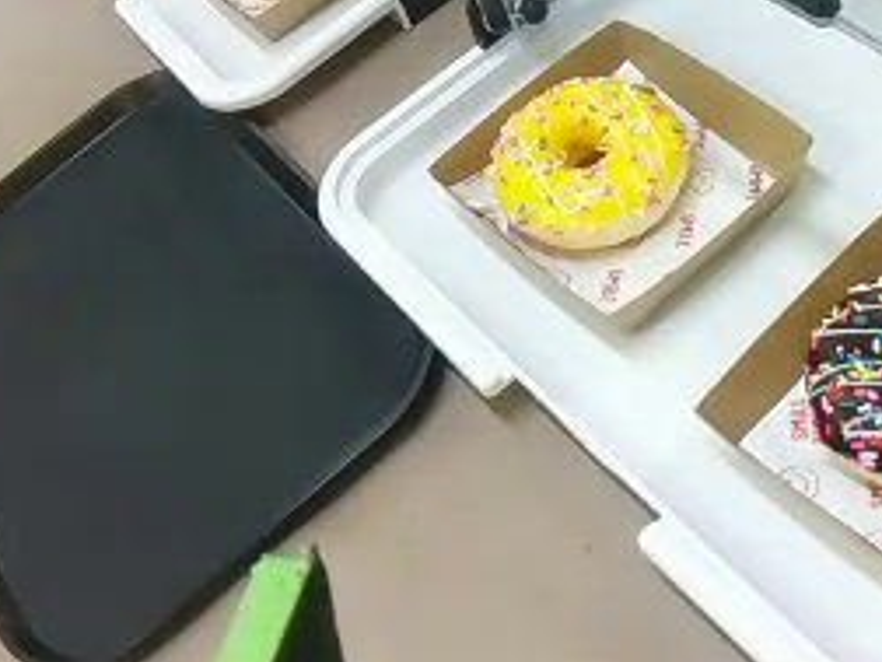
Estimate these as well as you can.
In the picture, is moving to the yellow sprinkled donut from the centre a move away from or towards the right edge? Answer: towards
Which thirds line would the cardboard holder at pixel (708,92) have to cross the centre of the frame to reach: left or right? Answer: left
